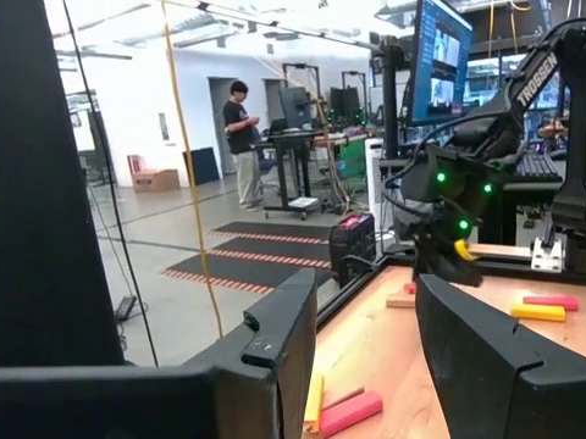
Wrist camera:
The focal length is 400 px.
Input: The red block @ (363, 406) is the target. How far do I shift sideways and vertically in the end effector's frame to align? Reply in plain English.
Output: Shift 14 mm to the right and 283 mm down.
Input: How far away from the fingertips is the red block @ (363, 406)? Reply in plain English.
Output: roughly 373 mm
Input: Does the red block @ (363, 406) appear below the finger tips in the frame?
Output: Yes.
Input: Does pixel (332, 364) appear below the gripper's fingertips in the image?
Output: Yes.
